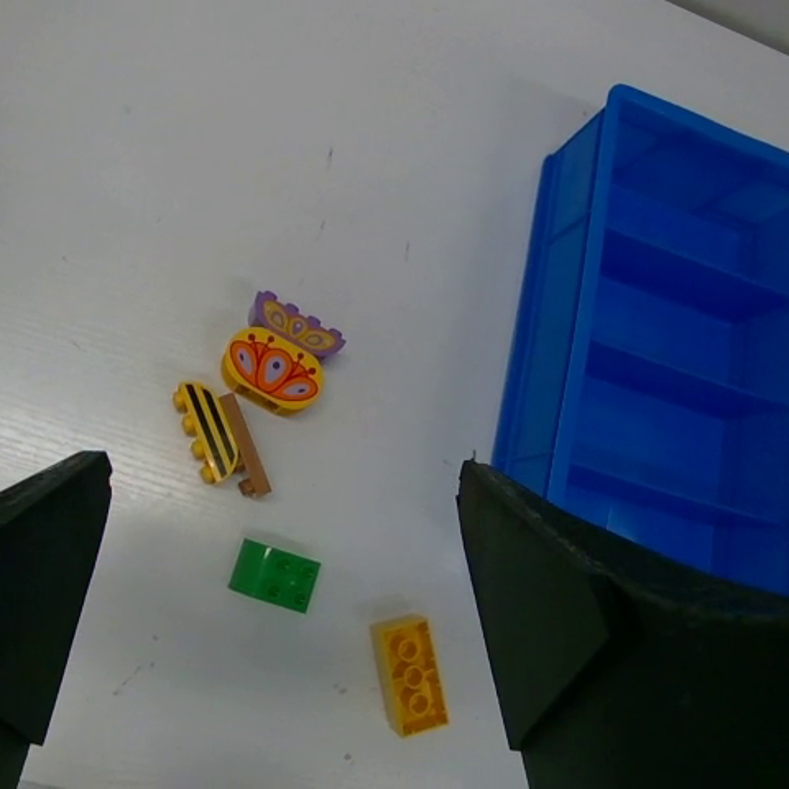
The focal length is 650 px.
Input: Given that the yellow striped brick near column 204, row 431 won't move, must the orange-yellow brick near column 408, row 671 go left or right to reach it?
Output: left
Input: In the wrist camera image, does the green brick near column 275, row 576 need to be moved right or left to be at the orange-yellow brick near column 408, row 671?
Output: right
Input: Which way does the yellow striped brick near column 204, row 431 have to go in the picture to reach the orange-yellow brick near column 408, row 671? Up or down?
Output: down
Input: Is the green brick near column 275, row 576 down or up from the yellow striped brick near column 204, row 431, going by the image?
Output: down
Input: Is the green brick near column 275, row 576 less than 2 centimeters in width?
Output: No.
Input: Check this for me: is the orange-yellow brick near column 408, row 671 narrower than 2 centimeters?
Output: No.
